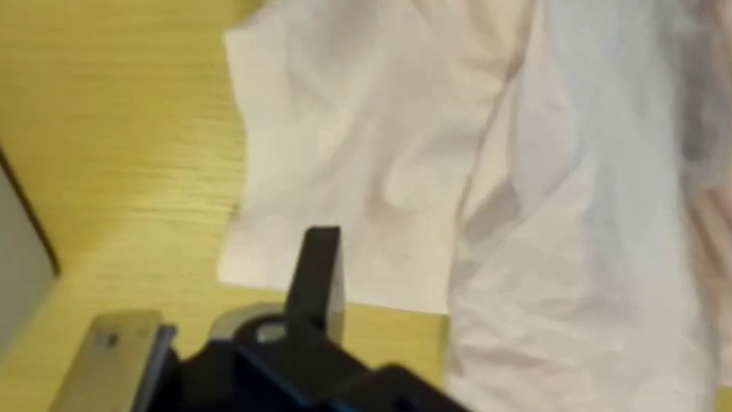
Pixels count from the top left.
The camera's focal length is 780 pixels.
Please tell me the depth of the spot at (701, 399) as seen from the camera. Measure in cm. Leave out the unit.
26.3
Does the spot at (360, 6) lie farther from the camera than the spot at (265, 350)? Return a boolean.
true
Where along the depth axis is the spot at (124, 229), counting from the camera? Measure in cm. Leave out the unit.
32.5
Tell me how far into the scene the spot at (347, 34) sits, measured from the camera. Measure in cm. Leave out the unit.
26.0
